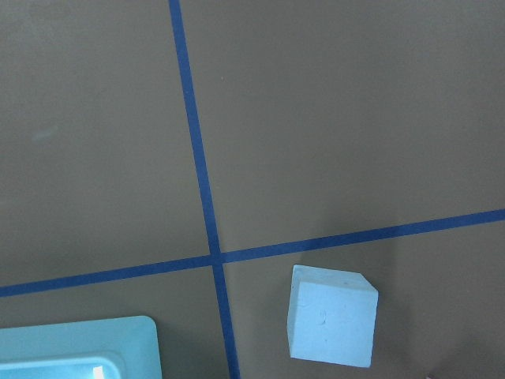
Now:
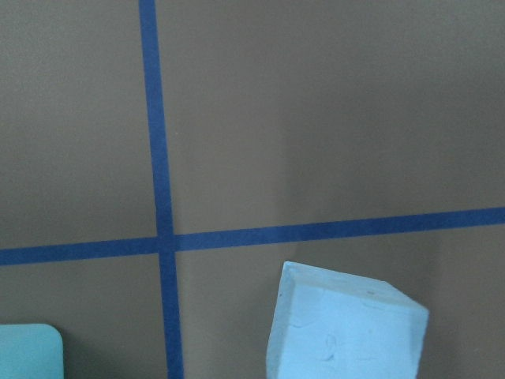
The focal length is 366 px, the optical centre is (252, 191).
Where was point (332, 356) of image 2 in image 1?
[324, 321]
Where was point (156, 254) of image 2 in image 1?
[210, 266]
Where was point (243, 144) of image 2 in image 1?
[261, 191]
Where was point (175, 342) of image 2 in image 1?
[227, 321]
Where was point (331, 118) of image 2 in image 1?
[317, 169]
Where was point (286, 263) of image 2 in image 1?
[294, 266]
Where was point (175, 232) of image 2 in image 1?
[221, 251]
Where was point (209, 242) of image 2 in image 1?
[244, 256]
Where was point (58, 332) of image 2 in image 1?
[153, 321]
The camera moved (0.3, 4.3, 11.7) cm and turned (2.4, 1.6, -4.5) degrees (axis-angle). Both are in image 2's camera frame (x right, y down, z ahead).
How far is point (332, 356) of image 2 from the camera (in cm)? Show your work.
Match in image 1: (324, 321)
Lens distortion: small
Corrected for the turn = (324, 321) rotated by (-2.4, -1.6, 4.5) degrees = (303, 343)
Parallax in x = 303 - 332 = -29 px
Pixels from centre = 303 - 252 = 51 px
Depth = (focal length * move right - pixels from centre * move ahead) / parallax = (366 * 0.3 - 51 * 11.7) / (-29) = (109.8 - 596.7) / (-29) = -486.9 / (-29) = 16.8 cm
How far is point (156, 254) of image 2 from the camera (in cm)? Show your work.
Match in image 1: (210, 266)
Lens distortion: small
Corrected for the turn = (210, 266) rotated by (-2.4, -1.6, 4.5) degrees = (193, 278)
Parallax in x = 193 - 156 = 37 px
Pixels from centre = 193 - 252 = -59 px
Depth = (focal length * move right - pixels from centre * move ahead) / parallax = (366 * 0.3 - (-59) * 11.7) / 37 = (109.8 - (-690.3)) / 37 = 800.1 / 37 = 21.6 cm
